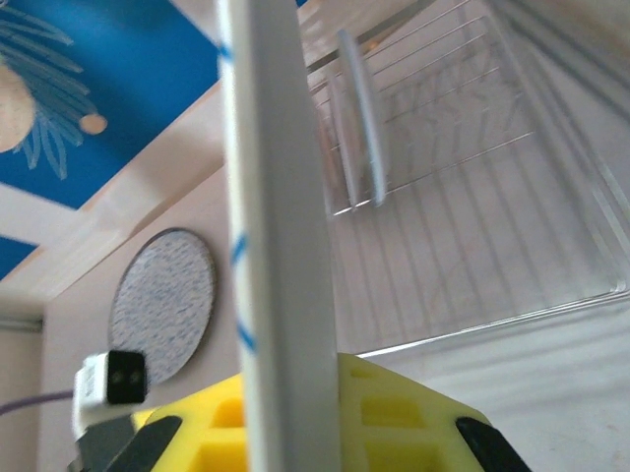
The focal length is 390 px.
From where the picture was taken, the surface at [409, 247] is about 49.6 cm away.
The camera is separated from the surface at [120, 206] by 76.0 cm.
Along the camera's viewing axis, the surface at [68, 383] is 78.7 cm out.
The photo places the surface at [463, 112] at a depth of 51.3 cm.
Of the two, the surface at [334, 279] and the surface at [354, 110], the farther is the surface at [334, 279].
